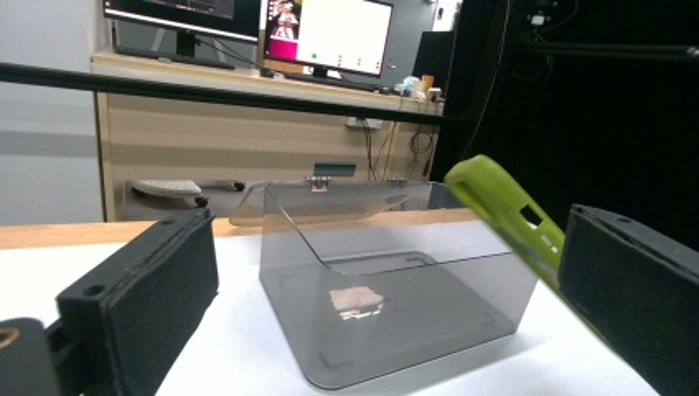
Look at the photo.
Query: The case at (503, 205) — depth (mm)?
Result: 159
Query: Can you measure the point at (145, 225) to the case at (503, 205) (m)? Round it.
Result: 0.46
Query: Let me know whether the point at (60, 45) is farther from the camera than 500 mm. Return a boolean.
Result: True
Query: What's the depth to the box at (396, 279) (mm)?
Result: 238
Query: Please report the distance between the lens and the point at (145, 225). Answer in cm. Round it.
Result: 47
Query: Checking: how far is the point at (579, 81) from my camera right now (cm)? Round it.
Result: 130
